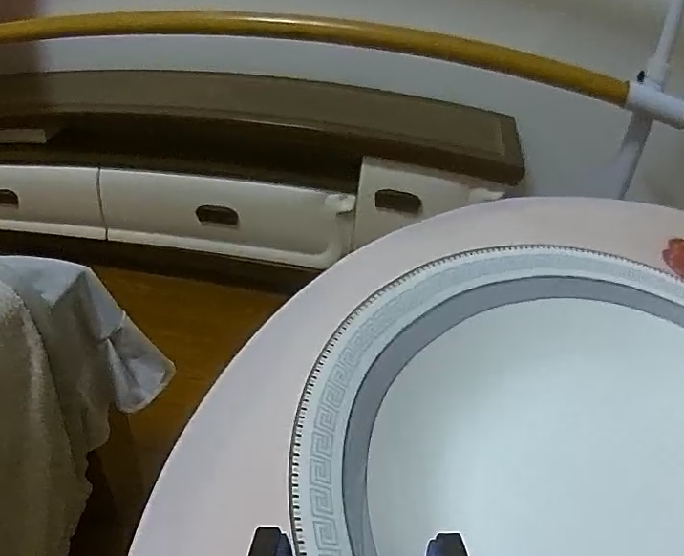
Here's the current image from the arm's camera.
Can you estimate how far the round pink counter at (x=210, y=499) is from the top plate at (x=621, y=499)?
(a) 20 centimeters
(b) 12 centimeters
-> b
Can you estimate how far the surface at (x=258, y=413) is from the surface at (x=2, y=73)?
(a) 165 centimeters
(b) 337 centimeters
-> a
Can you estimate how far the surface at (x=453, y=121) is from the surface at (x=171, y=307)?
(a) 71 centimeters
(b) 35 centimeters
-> a
